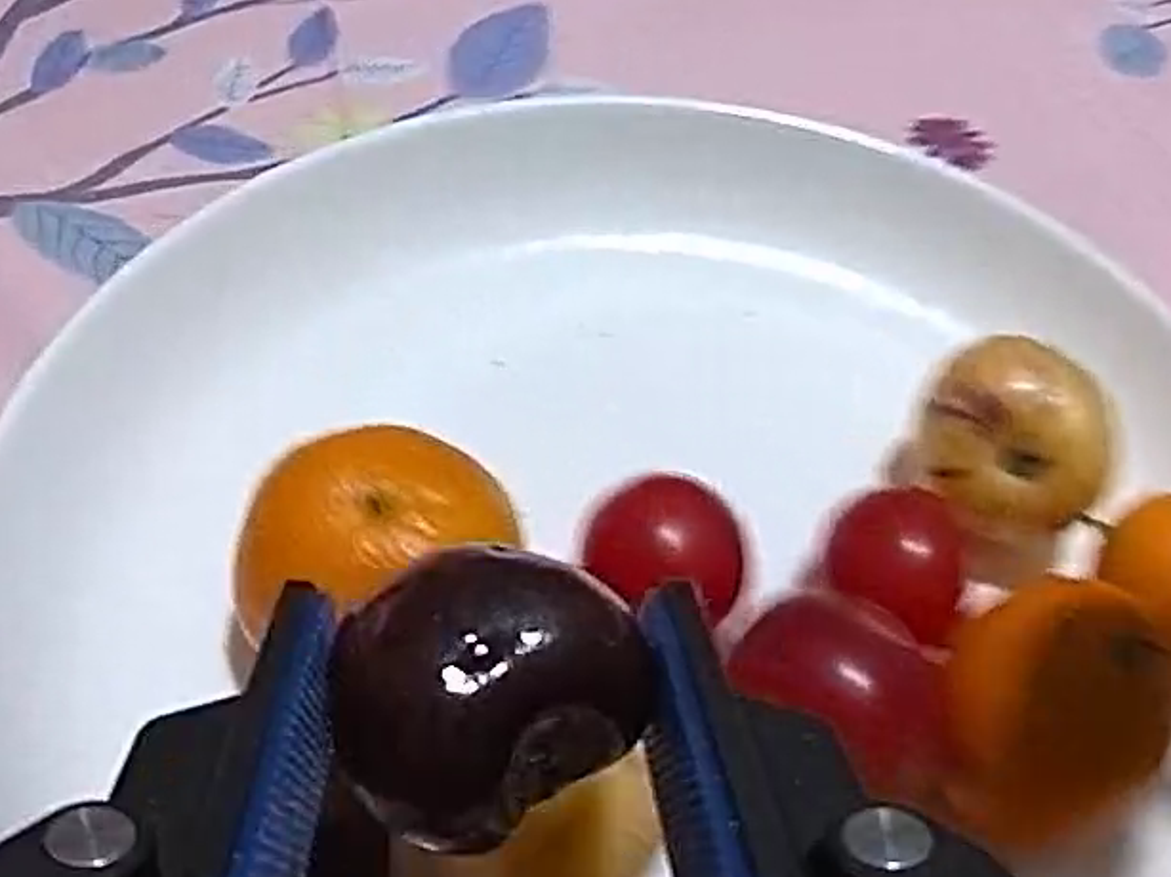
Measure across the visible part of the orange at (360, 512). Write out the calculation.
Real size ≈ 4.1 cm
Edges: (235, 558), (482, 468)
Size in pixels = √((482 − 235)² + (558 − 468)²) = 263 px
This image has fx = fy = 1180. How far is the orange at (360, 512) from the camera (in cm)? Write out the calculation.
Depth = focal length × real size / size in pixels = 1180 × 4.1 / 263 = 18.4 cm
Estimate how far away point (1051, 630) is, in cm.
16.3
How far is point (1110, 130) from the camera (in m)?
0.335
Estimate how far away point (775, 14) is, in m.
0.369
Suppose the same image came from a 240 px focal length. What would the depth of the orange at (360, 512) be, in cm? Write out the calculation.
Depth = focal length × real size / size in pixels = 240 × 4.1 / 263 = 3.7 cm
